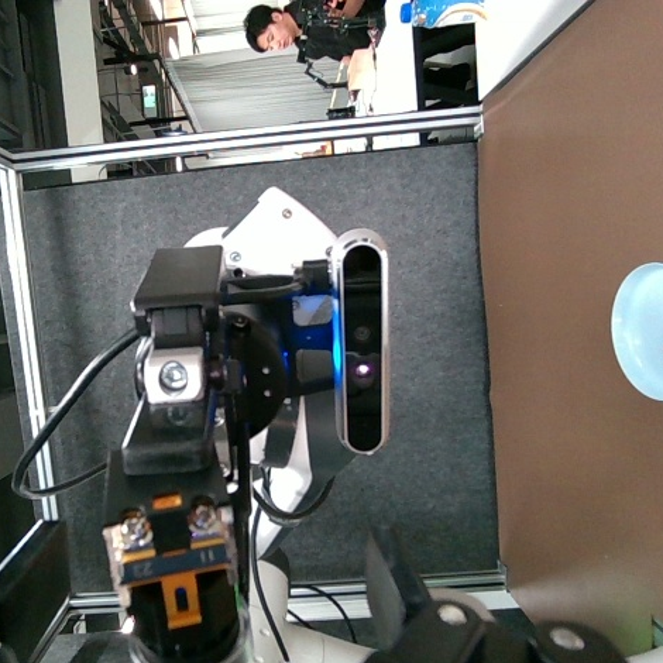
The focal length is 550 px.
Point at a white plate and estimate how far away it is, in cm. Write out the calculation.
Pixel: (653, 295)
Edge pixels: (658, 263), (658, 399)
Size in the image = 399 - 263 = 136 px
Physical size ~ 18.5 cm
Distance = focal length * physical size / size in the image = 550 * 18.5 / 136 = 74.8 cm
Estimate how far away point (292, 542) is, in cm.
149.0
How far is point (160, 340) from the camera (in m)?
0.189
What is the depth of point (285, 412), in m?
0.375
